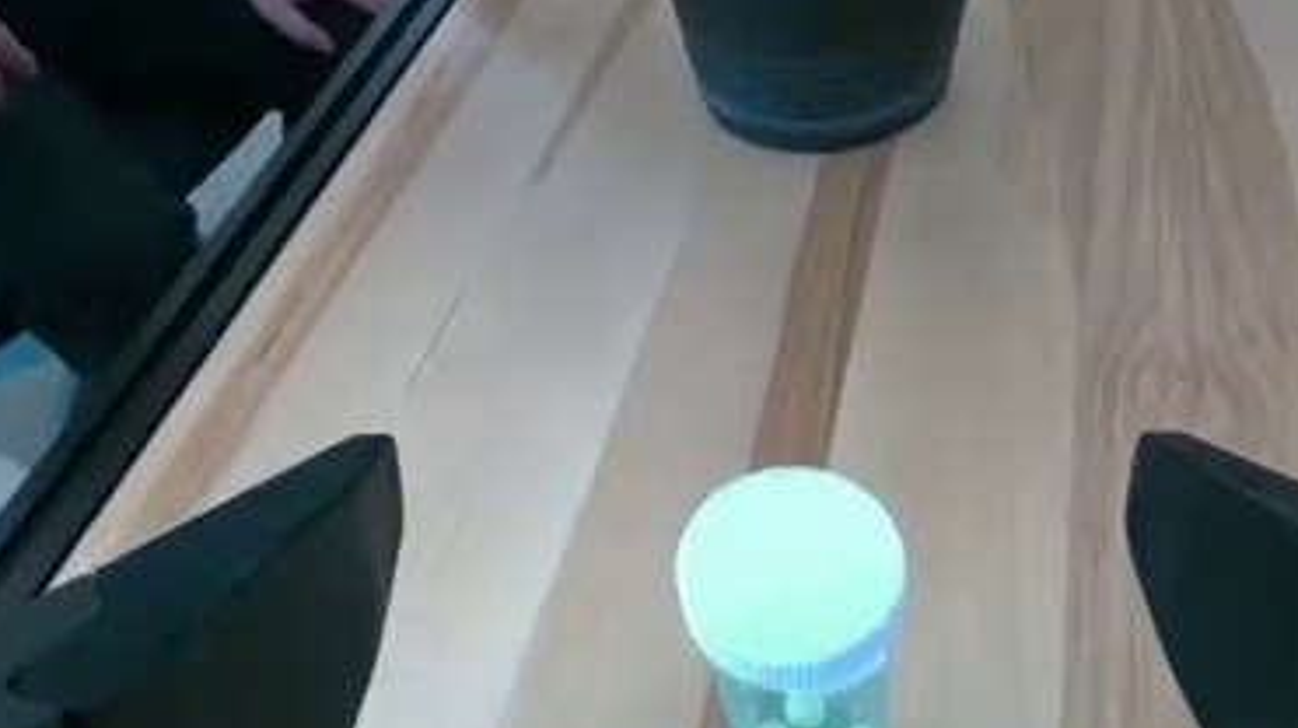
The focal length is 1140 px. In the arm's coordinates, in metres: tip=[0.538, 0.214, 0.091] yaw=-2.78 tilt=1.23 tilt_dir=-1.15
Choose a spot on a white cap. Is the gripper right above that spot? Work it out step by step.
White cap: at (795, 558)
Spot straight below the gripper: (798, 634)
Error right in the picture: about 0.001 m
Error up in the picture: about 0.008 m
Picture right, in the arm's axes = (cos(yaw), sin(yaw)) = (cos(-2.78), sin(-2.78)) = (-0.935, -0.354)
Picture up, in the arm's axes = (-sin(yaw), cos(yaw)) = (0.354, -0.935)
Move = error right * picture right + error up * picture up = 0.001 * (-0.935, -0.354) + 0.008 * (0.354, -0.935) = (0.002, -0.008) m
Target = tip + move = (0.538, 0.214) + (0.002, -0.008) = (0.540, 0.206) m
Distance to move = sqrt(0.002^2 + (-0.008)^2) = 0.008 m
Lined up (within 0.02 m)? 0.008 < 0.02, so yes
